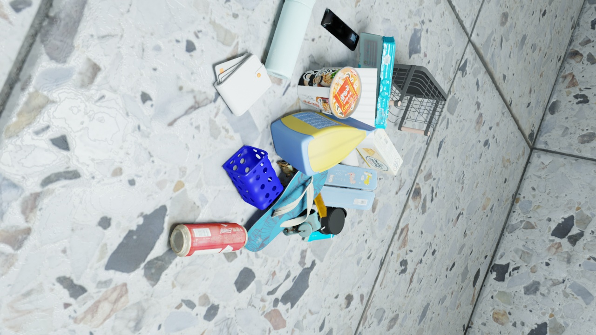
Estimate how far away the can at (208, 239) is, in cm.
93.5
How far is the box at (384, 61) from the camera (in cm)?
114.8
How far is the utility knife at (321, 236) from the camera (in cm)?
127.7
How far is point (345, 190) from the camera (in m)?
1.196
